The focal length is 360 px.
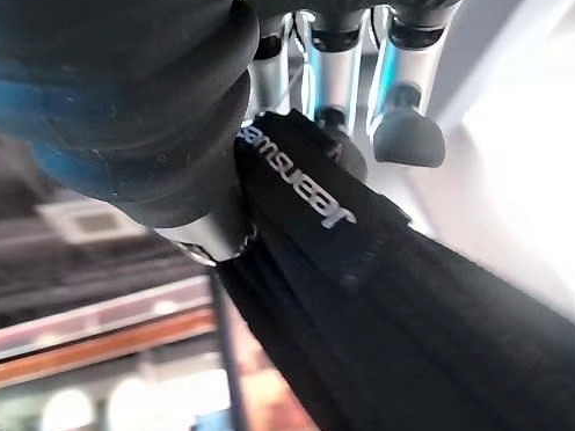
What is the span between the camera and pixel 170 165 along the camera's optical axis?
0.213 ft

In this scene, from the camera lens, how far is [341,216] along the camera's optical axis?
0.090 meters

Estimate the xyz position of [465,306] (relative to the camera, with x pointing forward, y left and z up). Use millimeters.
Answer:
(84, -40, -20)

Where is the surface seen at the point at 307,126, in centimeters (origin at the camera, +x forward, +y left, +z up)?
(10.7, -0.6, 2.6)

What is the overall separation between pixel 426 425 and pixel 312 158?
0.065 m

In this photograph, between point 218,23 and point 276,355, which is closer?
point 218,23

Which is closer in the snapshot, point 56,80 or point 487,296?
point 56,80

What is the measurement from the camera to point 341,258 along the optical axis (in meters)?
0.086

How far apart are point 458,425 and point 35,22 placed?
97mm

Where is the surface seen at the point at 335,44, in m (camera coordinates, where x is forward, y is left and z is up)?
(0.134, -0.017, 0.061)

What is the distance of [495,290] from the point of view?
0.087m

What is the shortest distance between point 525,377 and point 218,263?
0.072 m

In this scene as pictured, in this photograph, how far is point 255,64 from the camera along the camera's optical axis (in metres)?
0.136

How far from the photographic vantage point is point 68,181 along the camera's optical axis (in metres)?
0.067

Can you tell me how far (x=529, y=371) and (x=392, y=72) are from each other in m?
0.109

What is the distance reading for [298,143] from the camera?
99mm

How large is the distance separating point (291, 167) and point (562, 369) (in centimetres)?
7.3

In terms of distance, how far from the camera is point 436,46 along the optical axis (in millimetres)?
133

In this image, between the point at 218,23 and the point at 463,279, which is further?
the point at 463,279

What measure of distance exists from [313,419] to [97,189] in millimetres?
69

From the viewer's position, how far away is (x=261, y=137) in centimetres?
10.0
